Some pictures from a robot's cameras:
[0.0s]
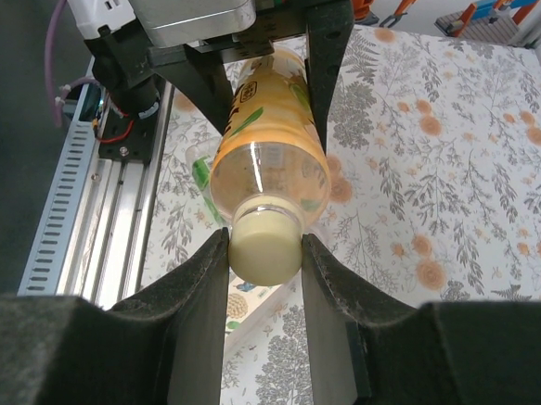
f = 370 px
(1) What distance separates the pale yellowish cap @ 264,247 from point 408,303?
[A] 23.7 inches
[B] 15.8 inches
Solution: B
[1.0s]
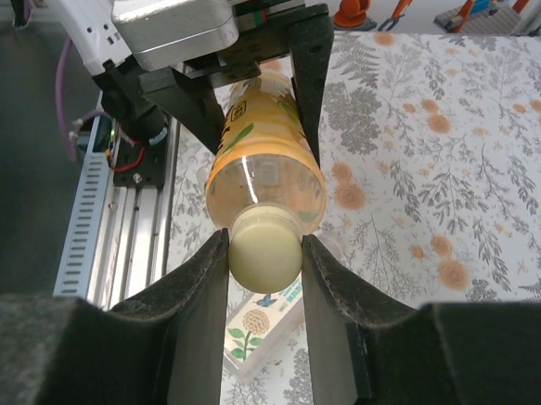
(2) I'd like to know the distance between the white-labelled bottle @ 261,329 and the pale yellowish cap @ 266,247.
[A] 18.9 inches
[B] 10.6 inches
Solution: B
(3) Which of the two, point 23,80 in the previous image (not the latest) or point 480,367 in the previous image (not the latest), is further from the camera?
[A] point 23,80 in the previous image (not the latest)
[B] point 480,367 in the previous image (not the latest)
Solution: A
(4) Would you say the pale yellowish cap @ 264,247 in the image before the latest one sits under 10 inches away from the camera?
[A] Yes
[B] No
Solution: A
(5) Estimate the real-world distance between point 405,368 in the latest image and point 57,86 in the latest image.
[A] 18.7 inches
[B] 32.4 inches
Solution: A
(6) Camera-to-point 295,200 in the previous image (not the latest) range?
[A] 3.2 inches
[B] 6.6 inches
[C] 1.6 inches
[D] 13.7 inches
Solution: B
